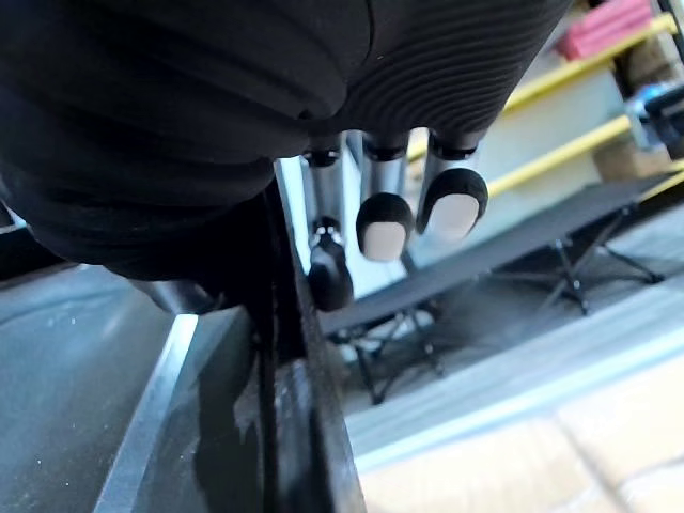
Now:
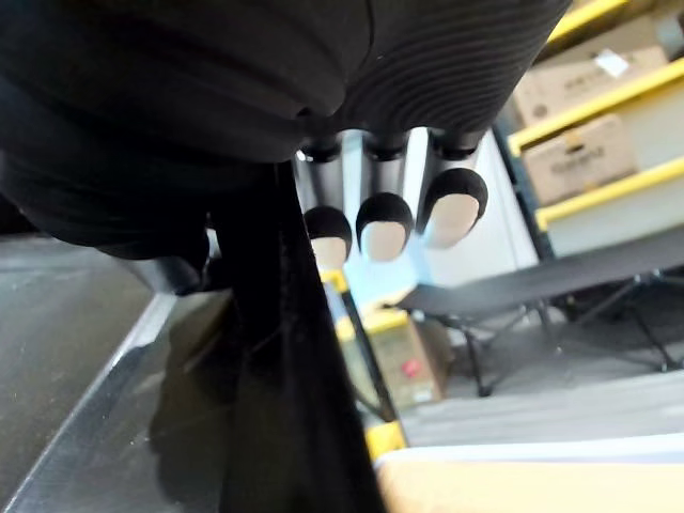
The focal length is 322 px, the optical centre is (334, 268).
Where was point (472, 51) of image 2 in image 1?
on the gripper
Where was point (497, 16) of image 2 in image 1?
on the gripper
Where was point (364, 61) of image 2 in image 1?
on the gripper
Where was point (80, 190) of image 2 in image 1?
on the gripper
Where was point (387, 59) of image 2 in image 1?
on the gripper
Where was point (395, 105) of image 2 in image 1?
on the gripper
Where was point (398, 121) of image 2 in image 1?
on the gripper
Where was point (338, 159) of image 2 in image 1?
on the gripper
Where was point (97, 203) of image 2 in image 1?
on the gripper
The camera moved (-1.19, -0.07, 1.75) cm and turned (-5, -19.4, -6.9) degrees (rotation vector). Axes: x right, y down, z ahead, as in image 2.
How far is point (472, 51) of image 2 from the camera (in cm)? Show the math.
Match in image 1: it moves with the camera, so can't triangulate
Estimated depth ≈ 6.9 cm
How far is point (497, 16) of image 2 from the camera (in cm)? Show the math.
Match in image 1: it moves with the camera, so can't triangulate
Estimated depth ≈ 6.4 cm
